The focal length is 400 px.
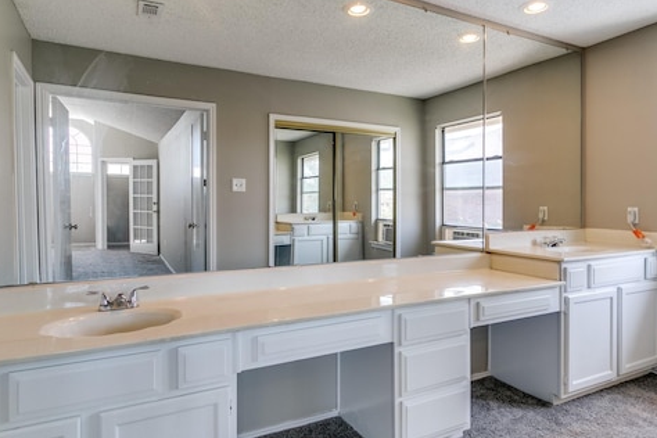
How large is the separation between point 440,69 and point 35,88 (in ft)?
8.25

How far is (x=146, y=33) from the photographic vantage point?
2113mm

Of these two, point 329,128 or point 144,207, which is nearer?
point 144,207

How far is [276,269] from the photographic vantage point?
2.20 meters

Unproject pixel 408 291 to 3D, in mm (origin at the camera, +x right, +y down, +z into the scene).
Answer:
(419, 377, 2108)

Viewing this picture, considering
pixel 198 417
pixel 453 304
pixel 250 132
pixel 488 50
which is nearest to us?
pixel 198 417

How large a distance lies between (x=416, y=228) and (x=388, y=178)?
42 cm

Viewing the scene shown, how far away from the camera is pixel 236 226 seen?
2.34 metres

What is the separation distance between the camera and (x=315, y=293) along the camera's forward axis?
2.08 m

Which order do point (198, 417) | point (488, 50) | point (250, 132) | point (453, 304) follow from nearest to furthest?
point (198, 417) → point (453, 304) → point (250, 132) → point (488, 50)

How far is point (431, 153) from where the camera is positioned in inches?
120

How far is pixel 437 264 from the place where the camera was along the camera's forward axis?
270 cm

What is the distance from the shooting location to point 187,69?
7.31 ft

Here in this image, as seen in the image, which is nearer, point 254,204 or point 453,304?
point 453,304

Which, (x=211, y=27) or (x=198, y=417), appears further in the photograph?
(x=211, y=27)

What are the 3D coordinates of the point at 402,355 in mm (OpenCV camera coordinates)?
(350, 637, 1905)

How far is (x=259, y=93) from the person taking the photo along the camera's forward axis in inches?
96.2

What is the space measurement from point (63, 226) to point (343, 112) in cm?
176

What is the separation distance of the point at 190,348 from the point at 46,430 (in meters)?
0.45

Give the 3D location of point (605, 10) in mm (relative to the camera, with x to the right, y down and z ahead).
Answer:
(1829, -1382, 2562)

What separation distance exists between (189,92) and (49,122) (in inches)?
27.1

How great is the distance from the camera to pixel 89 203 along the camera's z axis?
204cm

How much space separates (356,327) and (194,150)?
1363mm
